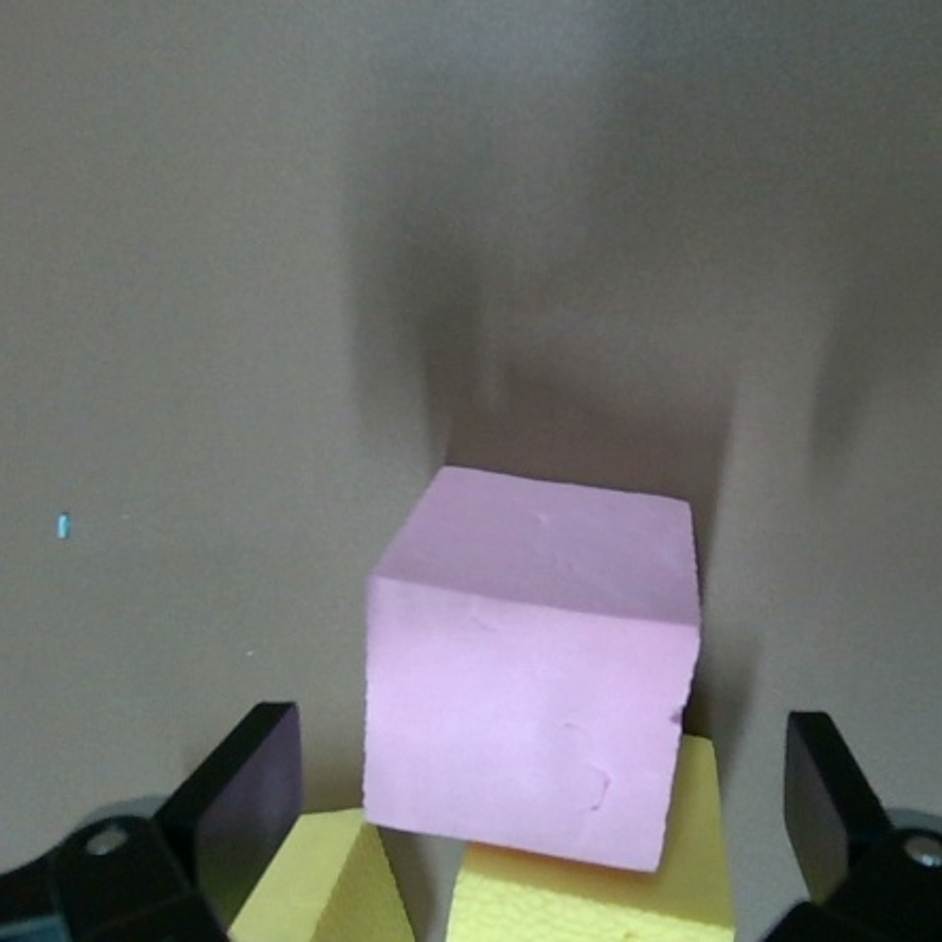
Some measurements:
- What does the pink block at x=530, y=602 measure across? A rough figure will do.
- approx. 6 centimeters
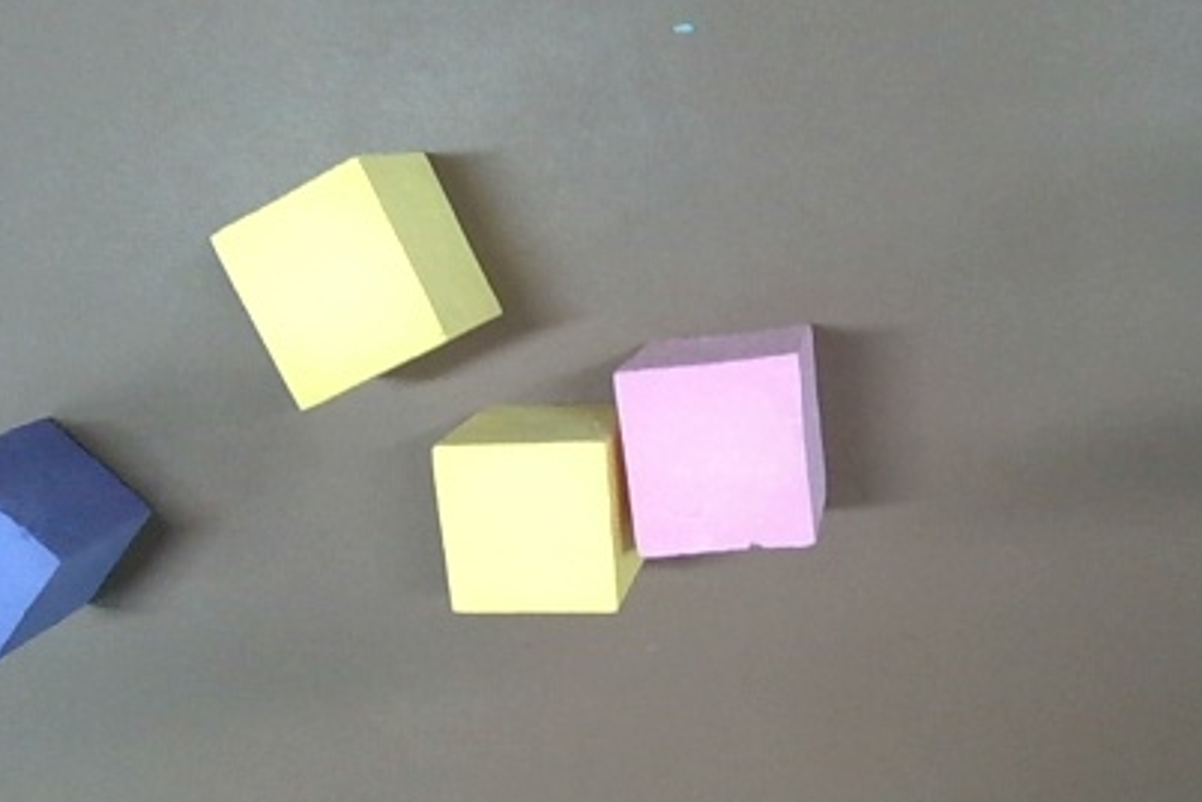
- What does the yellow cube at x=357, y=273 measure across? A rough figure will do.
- approx. 8 centimeters
